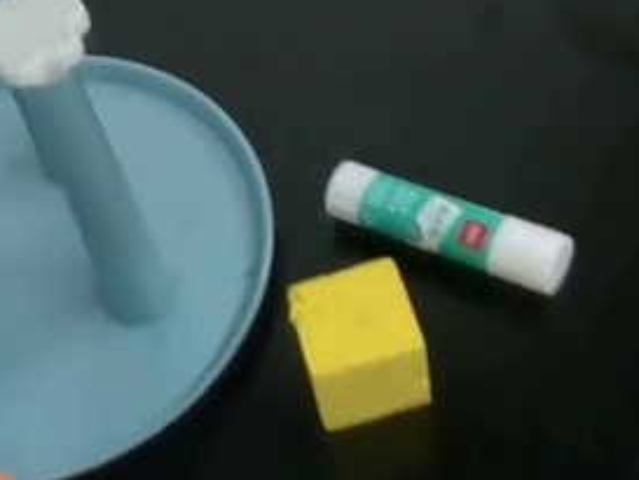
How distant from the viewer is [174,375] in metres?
0.49

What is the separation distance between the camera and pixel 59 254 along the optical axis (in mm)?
535

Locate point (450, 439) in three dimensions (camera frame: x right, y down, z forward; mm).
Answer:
(43, 65, 467)

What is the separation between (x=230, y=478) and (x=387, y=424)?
0.06m

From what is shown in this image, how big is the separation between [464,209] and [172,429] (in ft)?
0.42

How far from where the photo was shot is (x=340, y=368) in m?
0.45

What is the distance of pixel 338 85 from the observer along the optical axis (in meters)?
0.58

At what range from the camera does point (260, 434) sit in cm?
47.5

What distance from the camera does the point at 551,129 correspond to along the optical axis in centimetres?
54.8

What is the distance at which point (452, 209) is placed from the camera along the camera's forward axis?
503 mm

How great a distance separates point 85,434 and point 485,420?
0.442ft

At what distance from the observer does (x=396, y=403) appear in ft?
1.55

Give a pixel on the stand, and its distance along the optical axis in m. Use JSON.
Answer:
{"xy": [169, 242], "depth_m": 0.532}

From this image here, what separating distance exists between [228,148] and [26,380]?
0.12m

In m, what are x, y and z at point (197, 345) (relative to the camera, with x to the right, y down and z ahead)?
(-0.043, 0.037, 0.500)
